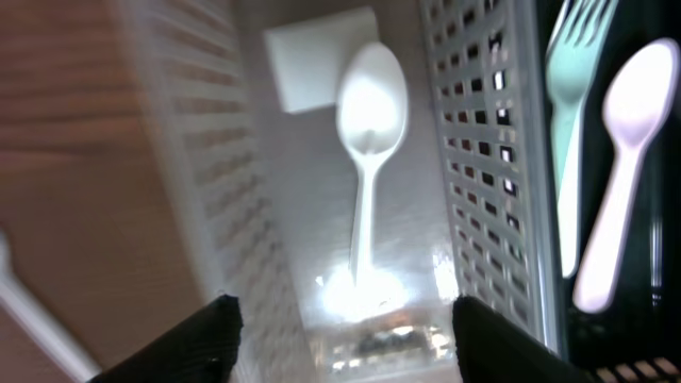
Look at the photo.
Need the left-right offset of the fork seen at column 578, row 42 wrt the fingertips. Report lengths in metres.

Looks like 0.13 metres to the right.

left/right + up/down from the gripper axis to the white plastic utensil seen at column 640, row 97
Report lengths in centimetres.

To center the white plastic utensil seen at column 640, row 97 on the tool axis, the gripper moves 17 centimetres to the right and 4 centimetres up.

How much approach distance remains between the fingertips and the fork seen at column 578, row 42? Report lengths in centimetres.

I'd say 13 centimetres.

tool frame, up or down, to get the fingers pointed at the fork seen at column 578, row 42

For pointing at the fork seen at column 578, row 42, the required vertical shift in the gripper's own frame is up.

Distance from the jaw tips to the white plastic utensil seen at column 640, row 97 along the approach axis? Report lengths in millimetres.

125 millimetres from the fingertips.

